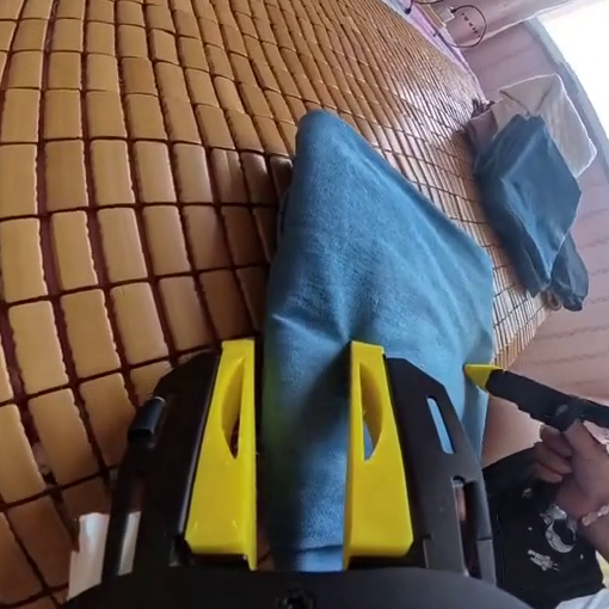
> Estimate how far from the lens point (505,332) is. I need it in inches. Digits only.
18.4
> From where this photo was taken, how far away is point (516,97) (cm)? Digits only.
52.9
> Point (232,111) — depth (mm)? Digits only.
212
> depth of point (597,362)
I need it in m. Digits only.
1.247
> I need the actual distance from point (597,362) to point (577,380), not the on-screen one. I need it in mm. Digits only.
148
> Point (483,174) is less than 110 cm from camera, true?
yep
